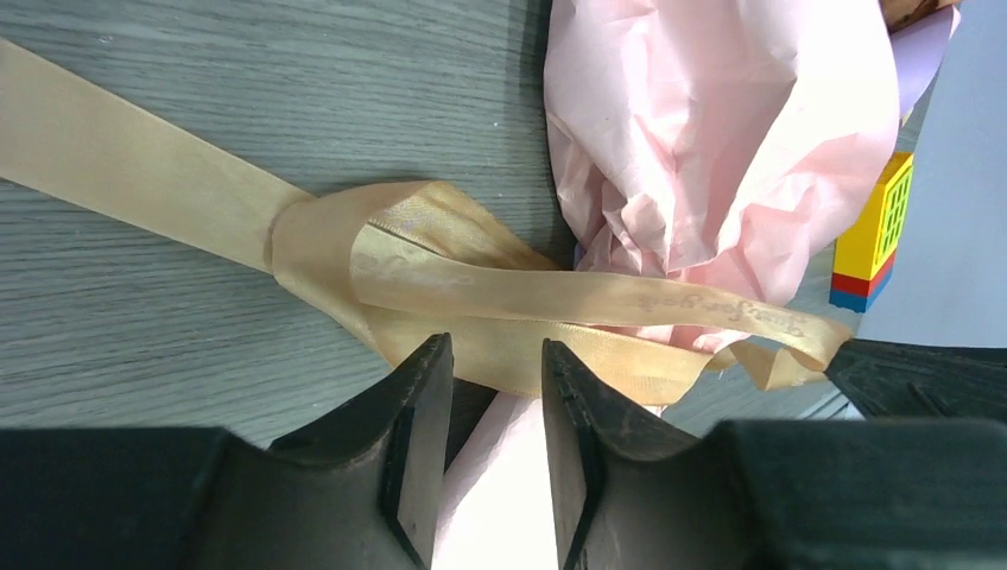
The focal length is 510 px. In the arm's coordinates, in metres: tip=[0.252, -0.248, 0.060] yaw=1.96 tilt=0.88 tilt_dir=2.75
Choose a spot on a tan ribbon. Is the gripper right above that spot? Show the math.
Tan ribbon: at (393, 254)
Spot straight below the gripper: (447, 327)
Gap right in the picture ≈ -0.014 m
Gap up in the picture ≈ 0.025 m
Picture right, in the arm's axes = (cos(yaw), sin(yaw)) = (cos(1.96), sin(1.96)) = (-0.379, 0.925)
Picture up, in the arm's axes = (-sin(yaw), cos(yaw)) = (-0.925, -0.379)
Move = gap right × picture right + gap up × picture up = -0.014 × (-0.379, 0.925) + 0.025 × (-0.925, -0.379) = (-0.018, -0.022) m
New position = tip + move = (0.252, -0.248) + (-0.018, -0.022) = (0.234, -0.270) m
Length of the move = √((-0.018)² + (-0.022)²) = 0.028 m
Lined up (within 0.02 m)? 0.028 ≥ 0.02, so no
